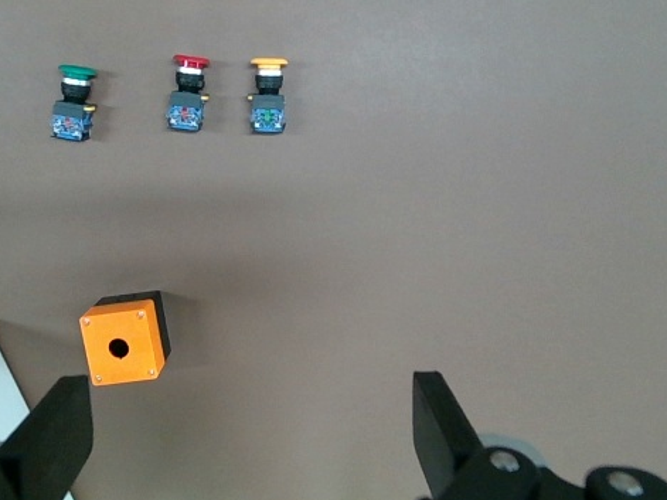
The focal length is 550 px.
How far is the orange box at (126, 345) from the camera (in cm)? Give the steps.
Real span ≈ 9.4 cm
Opposite edges: (118, 296), (133, 381)
Apparent span = √((133 − 118)² + (381 − 296)²) = 86 px
Distance = focal length × real span ÷ apparent span = 550 × 9.4 ÷ 86 = 60.1 cm
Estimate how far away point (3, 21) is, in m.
0.594
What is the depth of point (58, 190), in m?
0.619
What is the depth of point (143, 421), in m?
0.655
